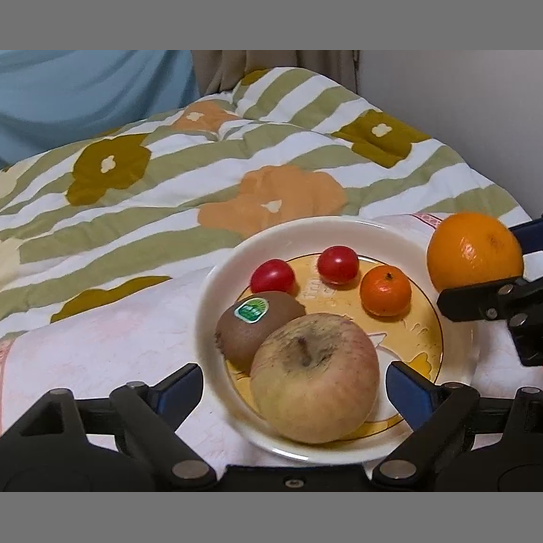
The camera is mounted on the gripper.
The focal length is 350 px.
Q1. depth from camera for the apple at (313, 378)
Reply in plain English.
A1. The apple at (313, 378) sits 16.3 cm from the camera.

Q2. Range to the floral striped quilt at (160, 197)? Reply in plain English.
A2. Relative to the camera, the floral striped quilt at (160, 197) sits at a depth of 71.6 cm.

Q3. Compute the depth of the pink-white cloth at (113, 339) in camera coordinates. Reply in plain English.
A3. The pink-white cloth at (113, 339) has a depth from the camera of 27.4 cm.

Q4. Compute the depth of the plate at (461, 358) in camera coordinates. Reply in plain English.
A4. The plate at (461, 358) is at a depth of 19.9 cm.

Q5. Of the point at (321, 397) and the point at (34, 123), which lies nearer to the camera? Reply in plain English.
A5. For the point at (321, 397) versus the point at (34, 123), closer to the camera is the point at (321, 397).

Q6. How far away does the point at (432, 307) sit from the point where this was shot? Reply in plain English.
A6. The estimated depth of the point at (432, 307) from the camera is 25.0 cm.

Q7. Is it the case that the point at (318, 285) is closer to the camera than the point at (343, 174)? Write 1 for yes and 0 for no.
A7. 1

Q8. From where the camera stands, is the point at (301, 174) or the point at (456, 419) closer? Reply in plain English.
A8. Of the point at (301, 174) and the point at (456, 419), the shallower in depth is the point at (456, 419).

